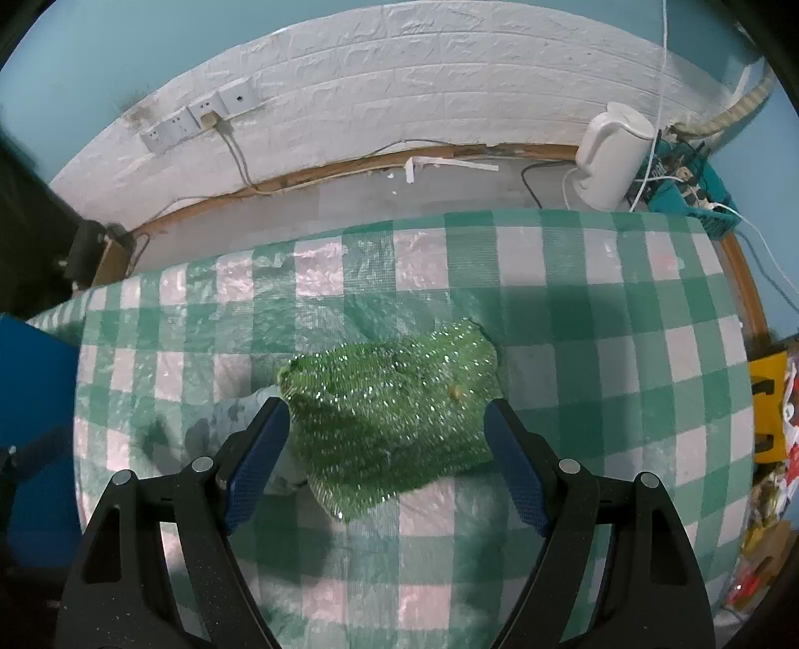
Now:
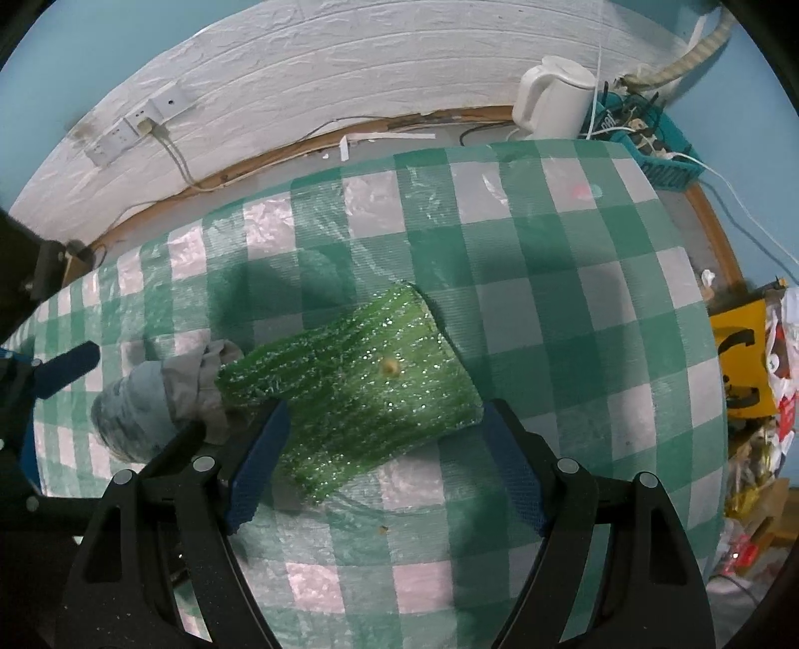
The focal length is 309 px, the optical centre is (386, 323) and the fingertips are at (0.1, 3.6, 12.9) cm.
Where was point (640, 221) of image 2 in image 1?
[708, 291]
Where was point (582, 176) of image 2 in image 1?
[671, 249]
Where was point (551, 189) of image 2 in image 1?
[650, 259]
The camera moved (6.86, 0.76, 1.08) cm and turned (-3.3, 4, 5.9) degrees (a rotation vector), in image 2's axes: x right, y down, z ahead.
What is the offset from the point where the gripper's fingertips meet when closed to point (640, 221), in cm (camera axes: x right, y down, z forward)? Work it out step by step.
Same point in image 1: (708, 291)
Lens distortion: significant, but it mostly cancels in the depth
Without the rotation = (708, 291) rotated by (3.3, -4, -5.9) degrees = (663, 245)
Shift in y = 245 - 221 = 24 px
Pixels from centre = 245 - 323 = -78 px
Depth = (focal length · move down - pixels from centre · move ahead) / shift = (309 · 0.76 - (-78) · 1.08) / 24 = (234.84 - (-84.24)) / 24 = 319.08 / 24 = 13.3 cm
Right of the camera ≈ 15.5 cm
Down from the camera ≈ -6.2 cm
Offset = (right, down, depth) - fingertips = (15.5, -6.2, 13.3) - (0.1, 3.6, 12.9) = (15.4, -9.8, 0.4) cm
Is that point where the fingertips would close? no
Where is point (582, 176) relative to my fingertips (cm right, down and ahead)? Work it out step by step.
Same point in image 1: (671, 249)
Lens distortion: too large to triangulate
Depth ≈ 14.7 cm
Right of the camera ≈ 12.1 cm
Down from the camera ≈ -9.1 cm
Offset = (right, down, depth) - fingertips = (12.1, -9.1, 14.7) - (0.1, 3.6, 12.9) = (12.0, -12.7, 1.8) cm
Is that point where the fingertips would close? no
